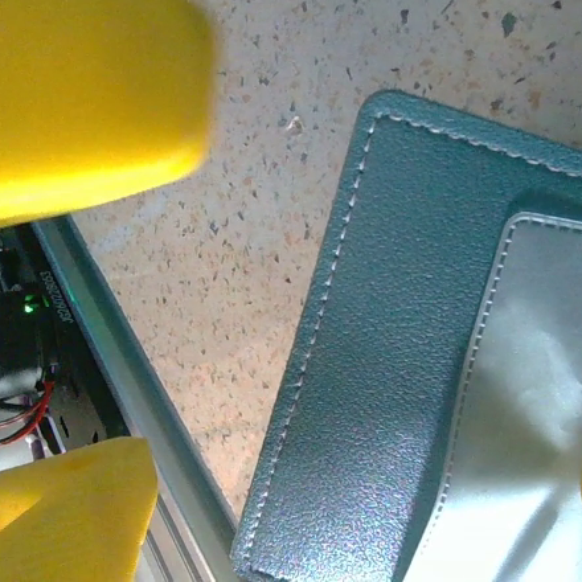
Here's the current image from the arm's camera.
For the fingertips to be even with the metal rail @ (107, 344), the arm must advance 16 cm.
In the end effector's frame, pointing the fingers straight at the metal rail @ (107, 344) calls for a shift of 14 cm left and 9 cm down.
